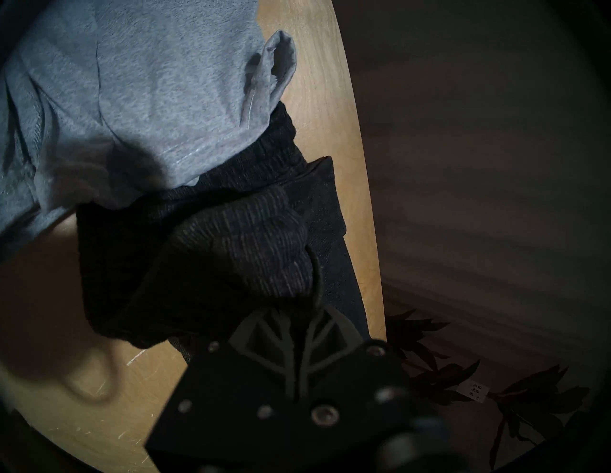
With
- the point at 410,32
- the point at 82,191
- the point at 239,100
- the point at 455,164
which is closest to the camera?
the point at 82,191

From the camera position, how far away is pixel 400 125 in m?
0.73

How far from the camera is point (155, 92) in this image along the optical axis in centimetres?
10.4

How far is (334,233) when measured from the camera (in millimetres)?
249

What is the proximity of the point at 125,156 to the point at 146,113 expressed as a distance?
24 mm

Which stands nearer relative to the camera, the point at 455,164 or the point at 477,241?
the point at 455,164

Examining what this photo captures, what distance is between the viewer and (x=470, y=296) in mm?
897

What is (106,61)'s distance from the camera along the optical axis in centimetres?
8.6

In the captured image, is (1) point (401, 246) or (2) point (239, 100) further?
(1) point (401, 246)

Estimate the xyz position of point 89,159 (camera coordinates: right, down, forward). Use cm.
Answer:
(-9.3, -3.3, 8.6)

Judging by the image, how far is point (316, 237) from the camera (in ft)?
0.77

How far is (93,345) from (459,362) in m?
1.21

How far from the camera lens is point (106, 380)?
14.5 cm

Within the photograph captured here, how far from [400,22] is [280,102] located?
0.69 m

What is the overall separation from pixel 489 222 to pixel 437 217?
17.5cm

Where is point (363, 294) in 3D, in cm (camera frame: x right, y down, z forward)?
(10.7, 10.2, 39.2)

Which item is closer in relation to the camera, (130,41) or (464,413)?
(130,41)

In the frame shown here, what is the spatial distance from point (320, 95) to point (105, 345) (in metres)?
0.29

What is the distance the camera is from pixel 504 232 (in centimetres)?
66.1

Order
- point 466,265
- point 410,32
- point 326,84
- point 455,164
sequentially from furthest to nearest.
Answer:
point 466,265 > point 455,164 > point 410,32 > point 326,84

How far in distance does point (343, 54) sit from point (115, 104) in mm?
246

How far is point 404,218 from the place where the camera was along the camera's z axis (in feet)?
3.02

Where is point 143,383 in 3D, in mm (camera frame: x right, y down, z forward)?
(-132, 125, 167)
